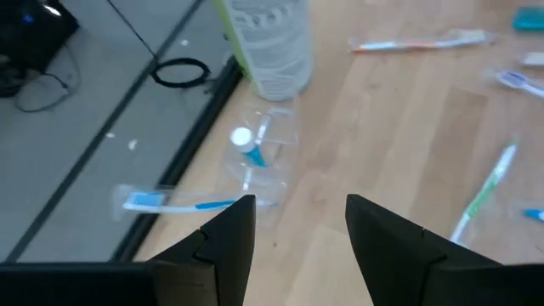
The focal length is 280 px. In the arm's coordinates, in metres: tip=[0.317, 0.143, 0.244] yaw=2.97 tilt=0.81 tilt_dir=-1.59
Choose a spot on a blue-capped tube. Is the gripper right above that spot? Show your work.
Blue-capped tube: at (245, 142)
Spot straight below the gripper: (316, 260)
Gap right in the picture ≈ -0.066 m
Gap up in the picture ≈ 0.114 m
Picture right, in the arm's axes = (cos(yaw), sin(yaw)) = (cos(2.97), sin(2.97)) = (-0.985, 0.171)
Picture up, in the arm's axes = (-sin(yaw), cos(yaw)) = (-0.171, -0.985)
Move = gap right · picture right + gap up · picture up = -0.066 · (-0.985, 0.171) + 0.114 · (-0.171, -0.985) = (0.046, -0.124) m
New position = tip + move = (0.317, 0.143) + (0.046, -0.124) = (0.363, 0.019) m
Length of the move = √(0.046² + (-0.124)²) = 0.132 m
Lined up (within 0.02 m)? 0.132 ≥ 0.02, so no
